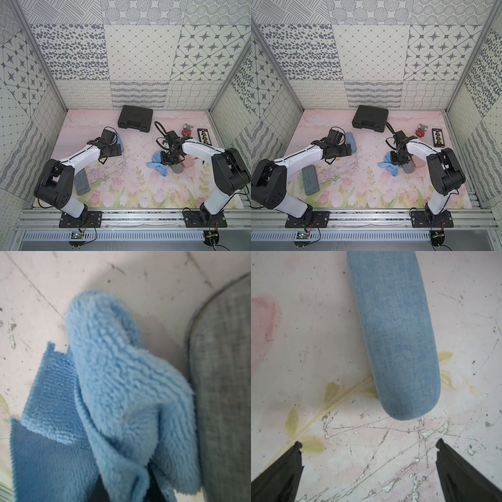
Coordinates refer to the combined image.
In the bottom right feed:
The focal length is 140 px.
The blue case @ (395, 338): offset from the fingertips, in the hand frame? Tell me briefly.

Go 0.020 metres to the right, 0.061 metres up and 0.051 metres forward.

